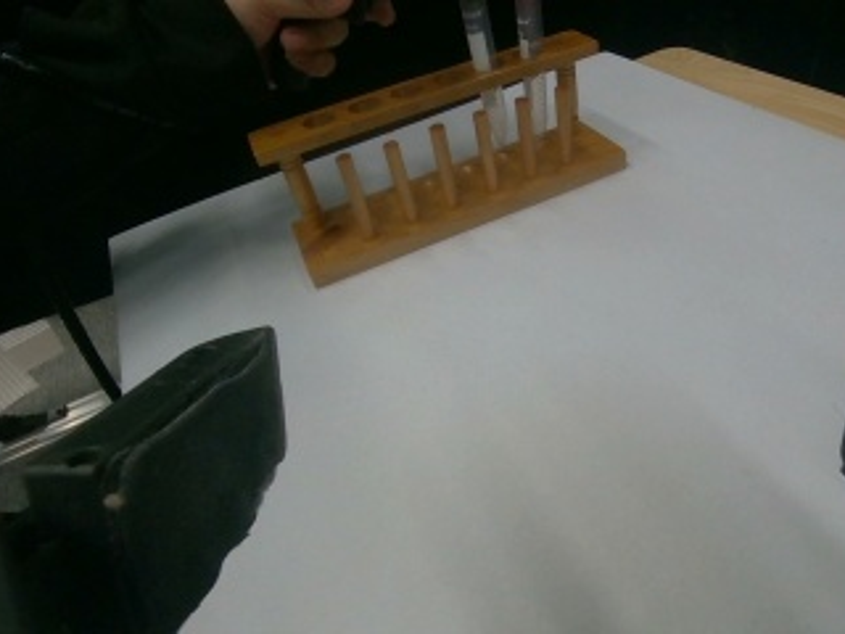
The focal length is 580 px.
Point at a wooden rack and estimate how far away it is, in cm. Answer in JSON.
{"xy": [357, 233], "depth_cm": 38.9}
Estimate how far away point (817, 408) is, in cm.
25.7
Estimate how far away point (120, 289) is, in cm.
40.3
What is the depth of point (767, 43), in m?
1.405
